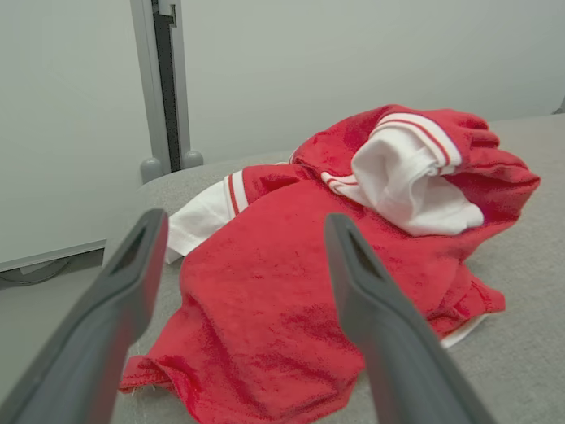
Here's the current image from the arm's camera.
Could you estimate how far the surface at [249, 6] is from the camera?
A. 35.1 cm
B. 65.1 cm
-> B.
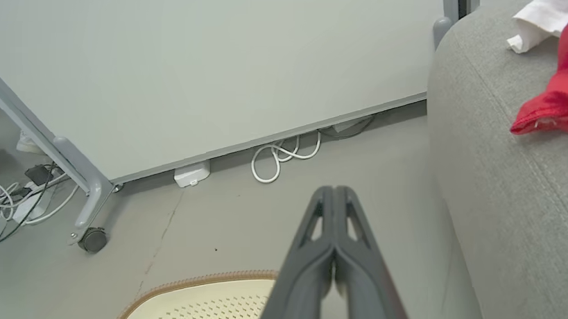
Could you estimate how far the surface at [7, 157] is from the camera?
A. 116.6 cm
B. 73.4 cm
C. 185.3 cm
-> C.
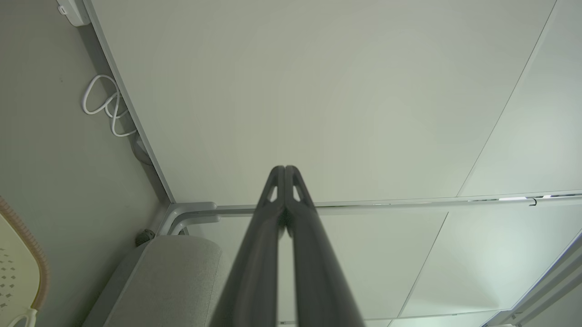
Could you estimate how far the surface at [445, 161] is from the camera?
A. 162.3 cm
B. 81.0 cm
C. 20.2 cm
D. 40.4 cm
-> B.
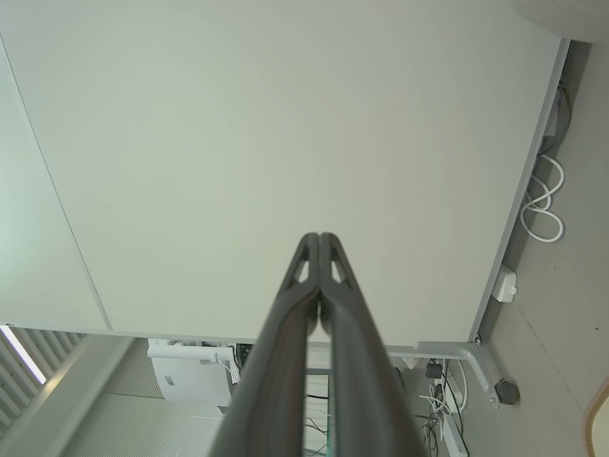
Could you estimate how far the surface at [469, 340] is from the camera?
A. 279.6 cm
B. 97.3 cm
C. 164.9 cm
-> B.
